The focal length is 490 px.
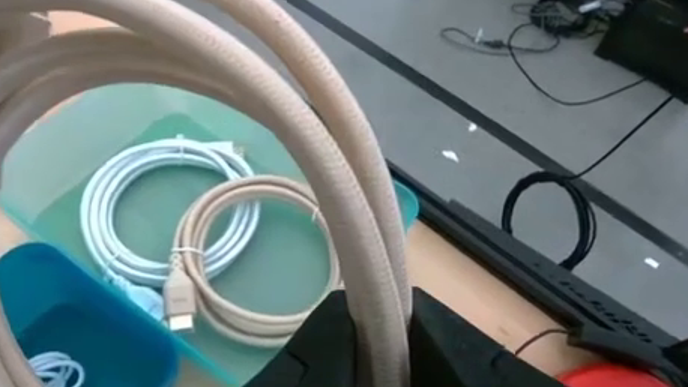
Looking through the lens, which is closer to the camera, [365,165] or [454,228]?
[365,165]

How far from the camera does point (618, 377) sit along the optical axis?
356 mm

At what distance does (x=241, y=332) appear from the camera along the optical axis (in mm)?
326

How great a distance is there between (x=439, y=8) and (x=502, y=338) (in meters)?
1.991

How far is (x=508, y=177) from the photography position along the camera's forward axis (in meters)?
1.627

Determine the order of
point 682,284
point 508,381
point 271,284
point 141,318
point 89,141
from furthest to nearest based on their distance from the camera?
point 682,284, point 89,141, point 271,284, point 141,318, point 508,381

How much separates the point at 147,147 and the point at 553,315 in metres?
0.359

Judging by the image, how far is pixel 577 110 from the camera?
1894mm

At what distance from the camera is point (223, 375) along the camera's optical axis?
31.8cm

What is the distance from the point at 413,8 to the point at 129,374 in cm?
206.0

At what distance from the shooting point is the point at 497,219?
1510 millimetres

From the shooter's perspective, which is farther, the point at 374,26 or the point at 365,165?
the point at 374,26

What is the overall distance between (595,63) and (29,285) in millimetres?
2253

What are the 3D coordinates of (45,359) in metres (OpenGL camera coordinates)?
(-0.189, -0.105, -0.293)

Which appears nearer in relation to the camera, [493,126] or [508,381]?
[508,381]

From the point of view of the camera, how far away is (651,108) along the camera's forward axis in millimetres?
1975

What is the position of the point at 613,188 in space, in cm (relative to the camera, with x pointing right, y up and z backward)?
(89.5, 1.5, -166.2)

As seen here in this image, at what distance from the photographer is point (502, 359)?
0.231 ft

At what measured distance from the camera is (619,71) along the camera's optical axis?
2.087 meters

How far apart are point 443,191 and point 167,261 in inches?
49.69

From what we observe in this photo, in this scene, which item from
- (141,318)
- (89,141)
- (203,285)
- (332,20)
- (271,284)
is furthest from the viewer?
(332,20)

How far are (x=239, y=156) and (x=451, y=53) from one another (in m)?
1.718

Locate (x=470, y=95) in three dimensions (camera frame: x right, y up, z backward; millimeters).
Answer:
(463, 359, -1843)
